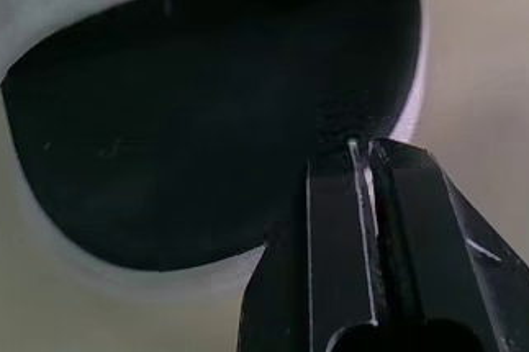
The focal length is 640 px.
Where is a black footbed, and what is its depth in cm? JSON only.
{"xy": [158, 182], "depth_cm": 10.9}
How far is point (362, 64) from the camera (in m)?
0.122
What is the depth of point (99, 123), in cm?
11.4
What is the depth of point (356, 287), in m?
0.064
